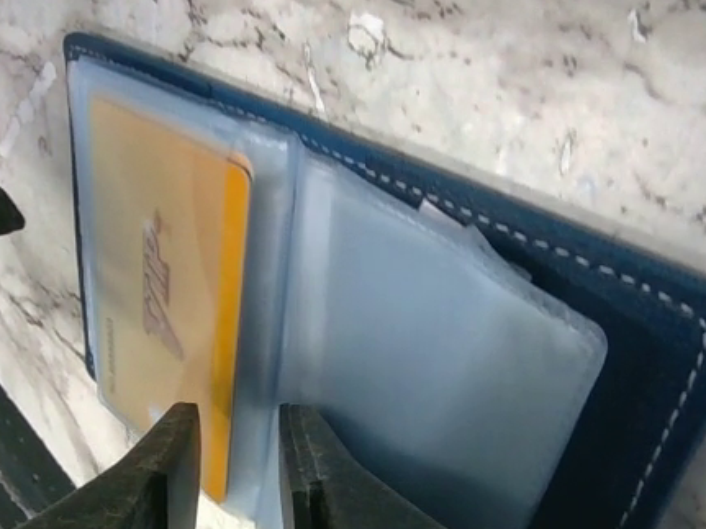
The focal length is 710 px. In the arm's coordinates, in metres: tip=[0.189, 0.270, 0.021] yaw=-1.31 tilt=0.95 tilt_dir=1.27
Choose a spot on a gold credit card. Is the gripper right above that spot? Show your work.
Gold credit card: pixel (171, 184)
Going straight down, the gripper lands at: (256, 410)
Gap right in the image: about -0.022 m
Gap up in the image: about 0.045 m
Image right, in the arm's axes = (cos(yaw), sin(yaw)) = (cos(-1.31), sin(-1.31)) = (0.258, -0.966)
Image up, in the arm's axes = (-sin(yaw), cos(yaw)) = (0.966, 0.258)
Move = gap right * image right + gap up * image up = -0.022 * (0.258, -0.966) + 0.045 * (0.966, 0.258) = (0.038, 0.033) m
New position = tip + move = (0.189, 0.270) + (0.038, 0.033) = (0.227, 0.303) m
Distance to move = sqrt(0.038^2 + 0.033^2) = 0.050 m
Lined up (within 0.02 m)? 0.050 >= 0.02, so no
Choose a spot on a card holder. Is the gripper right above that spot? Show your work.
Card holder: pixel (672, 320)
Going straight down, the gripper lands at: (256, 410)
Gap right in the image: about 0.074 m
Gap up in the image: about 0.044 m
Image right, in the arm's axes = (cos(yaw), sin(yaw)) = (cos(-1.31), sin(-1.31)) = (0.258, -0.966)
Image up, in the arm's axes = (-sin(yaw), cos(yaw)) = (0.966, 0.258)
Move = gap right * image right + gap up * image up = 0.074 * (0.258, -0.966) + 0.044 * (0.966, 0.258) = (0.062, -0.060) m
New position = tip + move = (0.189, 0.270) + (0.062, -0.060) = (0.251, 0.210) m
Distance to move = sqrt(0.062^2 + (-0.060)^2) = 0.086 m
Lined up (within 0.02 m)? 0.086 >= 0.02, so no
